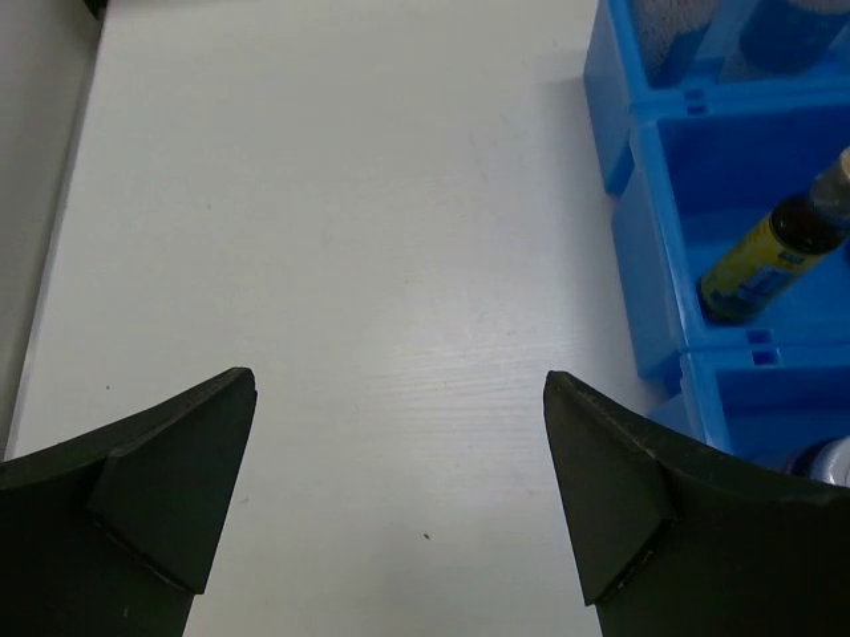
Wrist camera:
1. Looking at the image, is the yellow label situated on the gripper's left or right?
right
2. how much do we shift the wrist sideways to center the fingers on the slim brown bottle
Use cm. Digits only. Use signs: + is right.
20.3
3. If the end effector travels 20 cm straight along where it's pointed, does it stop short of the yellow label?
no
